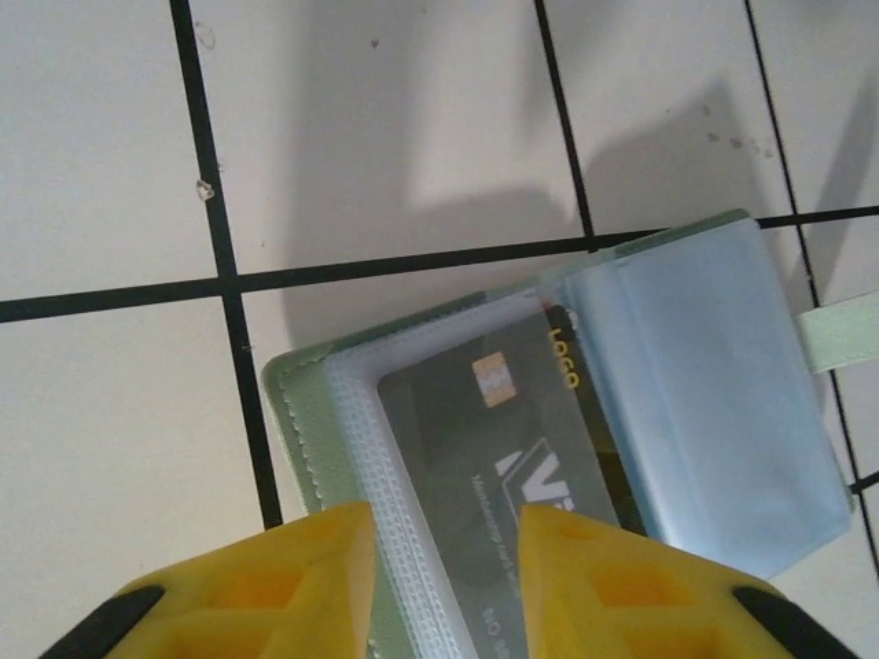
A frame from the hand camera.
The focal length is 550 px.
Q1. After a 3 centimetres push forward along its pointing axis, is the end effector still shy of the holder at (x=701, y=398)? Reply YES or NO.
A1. YES

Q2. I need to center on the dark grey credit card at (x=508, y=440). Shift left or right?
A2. right

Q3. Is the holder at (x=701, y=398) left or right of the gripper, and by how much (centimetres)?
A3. right 7.1 centimetres

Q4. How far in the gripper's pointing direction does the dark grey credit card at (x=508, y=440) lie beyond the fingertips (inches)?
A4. 1.3 inches

